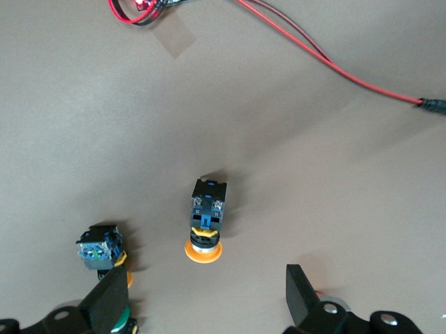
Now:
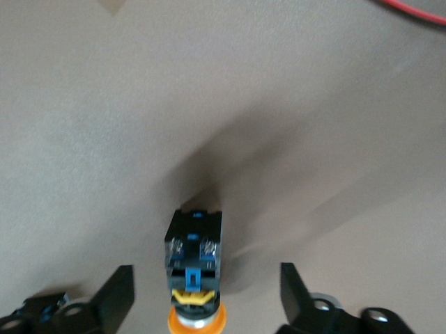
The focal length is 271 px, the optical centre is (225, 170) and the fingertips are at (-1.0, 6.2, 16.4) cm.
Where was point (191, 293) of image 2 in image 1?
[204, 230]
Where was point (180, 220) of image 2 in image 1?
[200, 186]
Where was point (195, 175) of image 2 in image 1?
[212, 159]
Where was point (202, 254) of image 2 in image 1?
[212, 207]
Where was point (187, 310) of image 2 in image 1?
[198, 241]
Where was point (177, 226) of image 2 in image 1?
[199, 189]
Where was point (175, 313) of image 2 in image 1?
[190, 242]
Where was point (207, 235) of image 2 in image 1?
[217, 196]
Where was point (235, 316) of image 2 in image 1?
[226, 253]
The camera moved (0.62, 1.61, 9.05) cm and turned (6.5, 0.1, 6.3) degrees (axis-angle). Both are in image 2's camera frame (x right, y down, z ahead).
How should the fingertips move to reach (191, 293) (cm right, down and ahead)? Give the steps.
In image 1: (204, 230)
Lens distortion: small
Without the rotation = (204, 230) rotated by (-6.5, -0.1, -6.3) degrees = (211, 265)
Shift in y = 265 - 293 = -28 px
Pixels from centre = 265 - 170 = 95 px
Depth = (focal length * move down - pixels from centre * move ahead) / shift = (271 * 1.61 - 95 * 9.05) / (-28) = (436.31 - 859.75) / (-28) = -423.44 / (-28) = 15.1 cm
Right of the camera = (x - centre x) * depth / focal length = (191 - 225) * 15.1 / 271 = -1.9 cm
Down from the camera = (y - centre y) * depth / focal length = (293 - 170) * 15.1 / 271 = 6.9 cm
From the fingertips = (right, down, depth) - fingertips = (-1.9, 6.9, 15.1) - (-1.0, 6.2, 16.4) = (-0.9, 0.7, -1.3) cm
Between the fingers? yes
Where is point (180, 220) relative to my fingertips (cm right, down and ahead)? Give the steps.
In image 1: (200, 186)
Lens distortion: small
Without the rotation = (200, 186) rotated by (-6.5, -0.1, -6.3) degrees = (203, 220)
Shift in x = 203 - 180 = 23 px
Pixels from centre = 203 - 225 = -22 px
Depth = (focal length * move right - pixels from centre * move ahead) / shift = (271 * 0.62 - (-22) * 9.05) / 23 = (168.02 - (-199.1)) / 23 = 367.12 / 23 = 16.0 cm
Right of the camera = (x - centre x) * depth / focal length = (180 - 225) * 16.0 / 271 = -2.7 cm
Down from the camera = (y - centre y) * depth / focal length = (220 - 170) * 16.0 / 271 = 3.0 cm
From the fingertips = (right, down, depth) - fingertips = (-2.7, 3.0, 16.0) - (-1.0, 6.2, 16.4) = (-1.7, -3.2, -0.4) cm
Between the fingers? no
